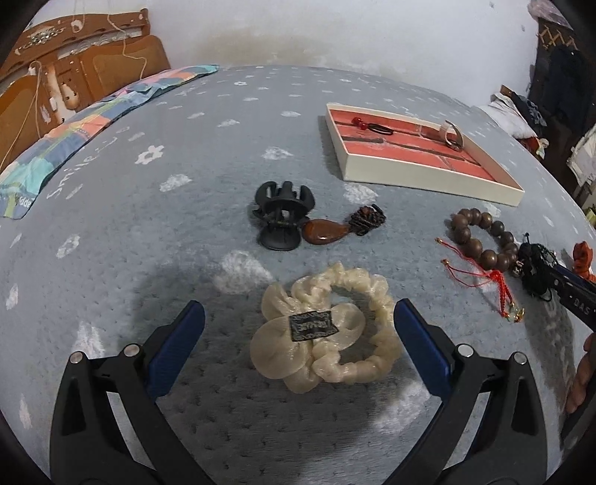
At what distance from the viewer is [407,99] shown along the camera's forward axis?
0.700 meters

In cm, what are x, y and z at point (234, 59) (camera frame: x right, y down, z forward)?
(-40.7, -115.7, 112.7)

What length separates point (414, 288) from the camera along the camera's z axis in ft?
0.504

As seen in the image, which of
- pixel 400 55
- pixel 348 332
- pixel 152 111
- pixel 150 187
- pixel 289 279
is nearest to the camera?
pixel 348 332

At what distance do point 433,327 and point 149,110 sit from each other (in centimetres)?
76.9

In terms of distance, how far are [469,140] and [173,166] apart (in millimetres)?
568

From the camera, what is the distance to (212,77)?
86.3cm

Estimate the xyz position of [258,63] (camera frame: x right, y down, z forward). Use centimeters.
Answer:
(-25.3, -112.5, 116.0)

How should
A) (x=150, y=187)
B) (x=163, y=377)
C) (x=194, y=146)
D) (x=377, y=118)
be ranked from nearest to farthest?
(x=163, y=377)
(x=150, y=187)
(x=194, y=146)
(x=377, y=118)

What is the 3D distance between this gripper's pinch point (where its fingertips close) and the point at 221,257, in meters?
0.068

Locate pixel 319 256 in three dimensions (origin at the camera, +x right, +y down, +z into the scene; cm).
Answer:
(1.7, 1.3, 17.4)

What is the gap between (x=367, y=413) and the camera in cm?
9.4

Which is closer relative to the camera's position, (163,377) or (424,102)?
(163,377)

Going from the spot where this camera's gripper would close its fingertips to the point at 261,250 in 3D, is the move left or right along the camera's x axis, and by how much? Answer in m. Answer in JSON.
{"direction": "left", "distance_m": 0.027}

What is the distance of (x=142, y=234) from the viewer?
0.574 ft

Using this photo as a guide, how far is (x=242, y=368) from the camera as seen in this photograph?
0.110 metres

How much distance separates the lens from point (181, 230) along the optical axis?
0.181m

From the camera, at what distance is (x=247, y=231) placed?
0.186 meters

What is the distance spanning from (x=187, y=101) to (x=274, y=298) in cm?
67.5

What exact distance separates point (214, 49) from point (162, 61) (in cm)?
35.8

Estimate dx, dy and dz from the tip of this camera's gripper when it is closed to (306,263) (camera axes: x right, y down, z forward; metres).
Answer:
(0.007, -0.016, 0.037)

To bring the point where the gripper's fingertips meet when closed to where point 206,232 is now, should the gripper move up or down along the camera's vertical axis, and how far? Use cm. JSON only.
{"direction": "up", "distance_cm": 3.9}

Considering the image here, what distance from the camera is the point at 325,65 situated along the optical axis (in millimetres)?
1171

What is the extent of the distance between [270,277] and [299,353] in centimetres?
6.2

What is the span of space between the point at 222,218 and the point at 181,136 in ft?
0.823

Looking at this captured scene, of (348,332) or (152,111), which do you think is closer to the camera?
(348,332)

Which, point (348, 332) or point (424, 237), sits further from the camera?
point (424, 237)
